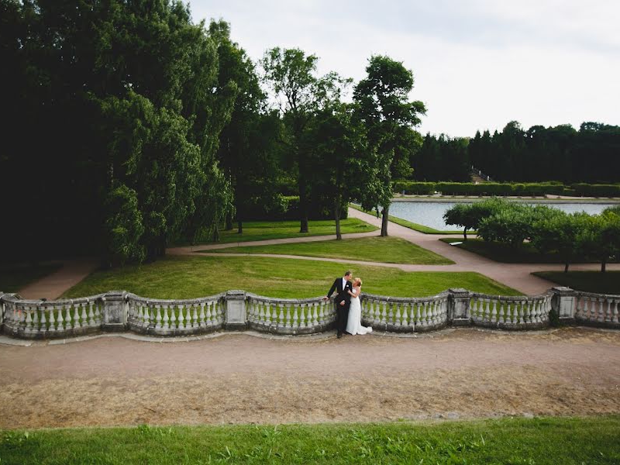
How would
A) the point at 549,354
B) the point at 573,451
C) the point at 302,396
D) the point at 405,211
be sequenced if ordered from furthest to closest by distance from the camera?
the point at 405,211 → the point at 549,354 → the point at 302,396 → the point at 573,451

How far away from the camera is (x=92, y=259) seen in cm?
2654

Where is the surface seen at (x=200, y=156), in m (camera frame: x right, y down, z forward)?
(-5.83, -4.06, 24.21)

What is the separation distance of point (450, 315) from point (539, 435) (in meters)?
7.03

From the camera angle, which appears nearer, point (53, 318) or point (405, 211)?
point (53, 318)

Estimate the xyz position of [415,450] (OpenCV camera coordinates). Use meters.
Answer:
(1.64, 3.39, 7.17)

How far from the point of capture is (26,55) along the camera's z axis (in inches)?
767

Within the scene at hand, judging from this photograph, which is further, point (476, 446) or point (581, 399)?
point (581, 399)

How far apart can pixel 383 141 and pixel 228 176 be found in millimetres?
12514

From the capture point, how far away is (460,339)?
13.6 metres

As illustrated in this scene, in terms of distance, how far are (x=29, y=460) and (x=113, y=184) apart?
51.4 feet

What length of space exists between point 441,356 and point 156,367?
24.2 ft

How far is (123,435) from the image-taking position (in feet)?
24.8

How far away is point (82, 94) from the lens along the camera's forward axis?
65.8ft

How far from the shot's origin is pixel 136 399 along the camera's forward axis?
378 inches

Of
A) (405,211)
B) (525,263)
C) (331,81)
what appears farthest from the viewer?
(405,211)

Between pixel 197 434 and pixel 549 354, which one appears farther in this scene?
pixel 549 354

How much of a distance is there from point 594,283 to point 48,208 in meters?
27.3

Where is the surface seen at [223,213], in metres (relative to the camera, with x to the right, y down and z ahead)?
(-5.03, -1.11, 26.56)

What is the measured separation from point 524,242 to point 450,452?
31.7 metres

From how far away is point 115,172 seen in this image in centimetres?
2102

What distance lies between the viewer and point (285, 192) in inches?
2257

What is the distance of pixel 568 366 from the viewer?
38.7 feet
